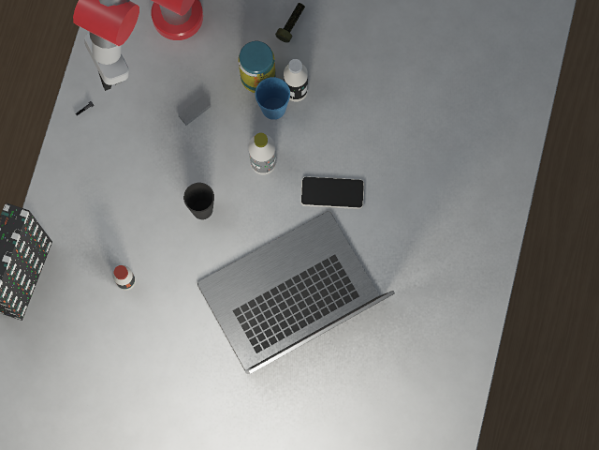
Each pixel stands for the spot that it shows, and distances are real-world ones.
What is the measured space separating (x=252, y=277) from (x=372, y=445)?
457mm

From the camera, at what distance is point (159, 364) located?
10.291ft

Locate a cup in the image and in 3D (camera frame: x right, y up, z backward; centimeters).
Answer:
(272,97), at (-6.2, 29.5, -328.7)

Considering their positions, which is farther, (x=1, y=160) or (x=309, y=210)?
(x=1, y=160)

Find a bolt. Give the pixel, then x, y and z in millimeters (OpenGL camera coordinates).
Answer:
[290,23], at (-21, 470, -3308)

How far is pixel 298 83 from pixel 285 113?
12.4cm

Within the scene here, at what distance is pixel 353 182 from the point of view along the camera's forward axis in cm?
322.9

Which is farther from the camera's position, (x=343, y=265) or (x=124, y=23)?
(x=343, y=265)

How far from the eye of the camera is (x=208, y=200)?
3212mm

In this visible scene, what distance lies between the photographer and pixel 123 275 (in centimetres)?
309.1

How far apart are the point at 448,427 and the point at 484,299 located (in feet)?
0.981

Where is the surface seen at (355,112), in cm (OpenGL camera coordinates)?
(12.9, 26.2, -328.0)

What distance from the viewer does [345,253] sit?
3.184 metres

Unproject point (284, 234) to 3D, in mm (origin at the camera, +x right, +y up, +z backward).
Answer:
(-35, -22, -3197)

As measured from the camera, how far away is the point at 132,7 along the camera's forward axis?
2.808 m

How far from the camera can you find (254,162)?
124.93 inches

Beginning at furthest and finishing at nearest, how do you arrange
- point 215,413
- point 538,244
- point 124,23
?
1. point 538,244
2. point 215,413
3. point 124,23

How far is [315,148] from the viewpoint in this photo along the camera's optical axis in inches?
128.31

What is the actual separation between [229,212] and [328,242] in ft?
0.773
